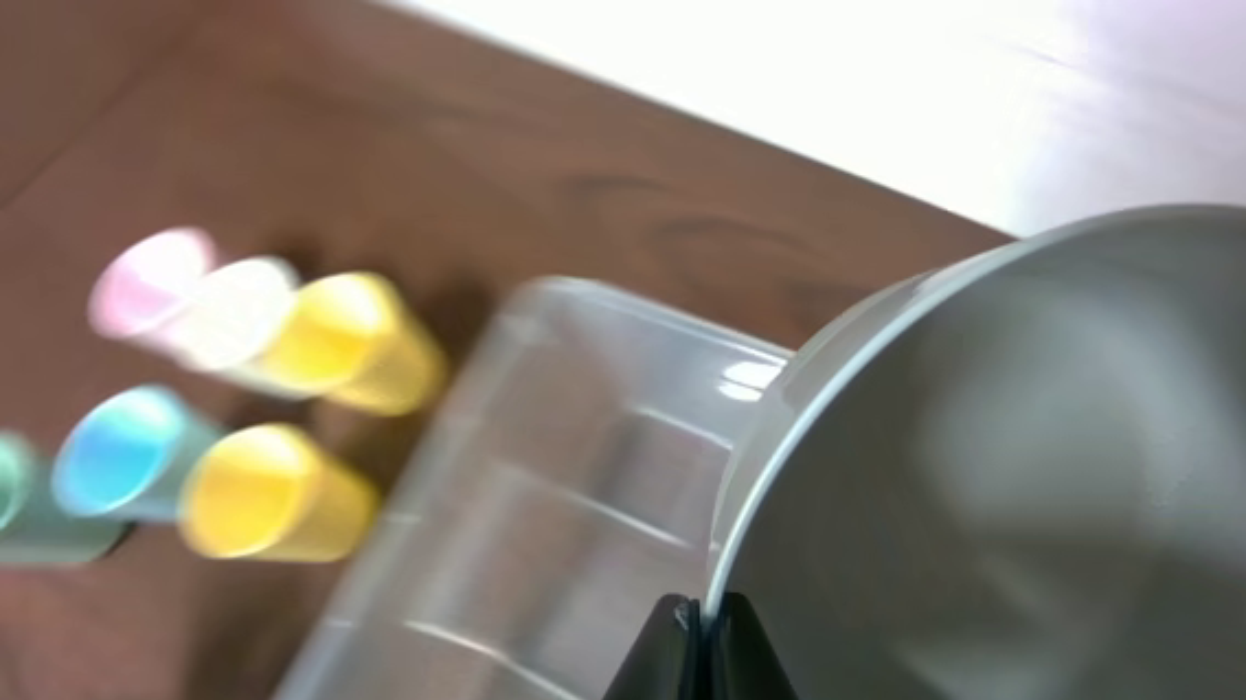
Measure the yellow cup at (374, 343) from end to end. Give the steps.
True span ~ 10.3 cm
Opposite edges: (288, 319), (446, 364)
Apparent span = sqrt((446 - 288)**2 + (364 - 319)**2) = 164 px
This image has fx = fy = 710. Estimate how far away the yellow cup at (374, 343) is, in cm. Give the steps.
Distance from the camera = focal length * true span / apparent span = 710 * 10.3 / 164 = 44.6 cm
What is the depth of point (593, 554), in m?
0.432
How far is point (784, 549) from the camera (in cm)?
12.9
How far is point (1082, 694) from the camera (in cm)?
13.9
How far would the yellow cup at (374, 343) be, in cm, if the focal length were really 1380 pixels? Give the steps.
Distance from the camera = focal length * true span / apparent span = 1380 * 10.3 / 164 = 86.7 cm
